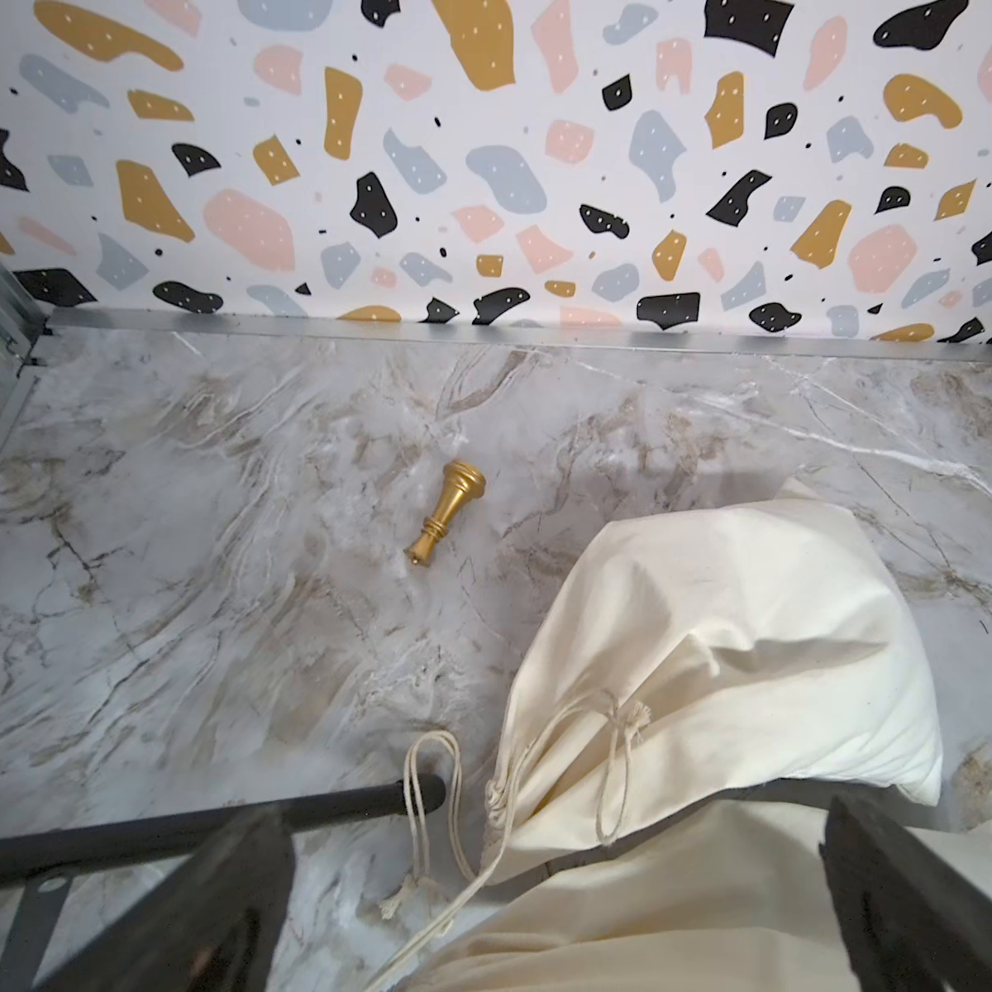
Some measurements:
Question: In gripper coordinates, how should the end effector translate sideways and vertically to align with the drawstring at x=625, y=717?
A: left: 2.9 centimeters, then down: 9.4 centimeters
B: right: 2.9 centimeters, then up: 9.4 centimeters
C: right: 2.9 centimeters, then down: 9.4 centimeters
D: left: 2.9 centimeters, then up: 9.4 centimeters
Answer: C

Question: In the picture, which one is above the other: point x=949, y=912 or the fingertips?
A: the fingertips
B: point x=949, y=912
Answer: A

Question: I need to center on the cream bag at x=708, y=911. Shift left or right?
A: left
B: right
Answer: B

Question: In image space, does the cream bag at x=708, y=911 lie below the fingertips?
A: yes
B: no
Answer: A

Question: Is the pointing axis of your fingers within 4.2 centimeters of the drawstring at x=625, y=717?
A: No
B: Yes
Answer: A

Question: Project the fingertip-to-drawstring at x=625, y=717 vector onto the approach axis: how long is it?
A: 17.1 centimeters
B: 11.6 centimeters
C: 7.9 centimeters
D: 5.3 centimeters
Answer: B

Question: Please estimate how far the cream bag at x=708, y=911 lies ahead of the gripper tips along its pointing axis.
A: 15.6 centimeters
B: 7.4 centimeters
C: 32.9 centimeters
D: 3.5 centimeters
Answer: B

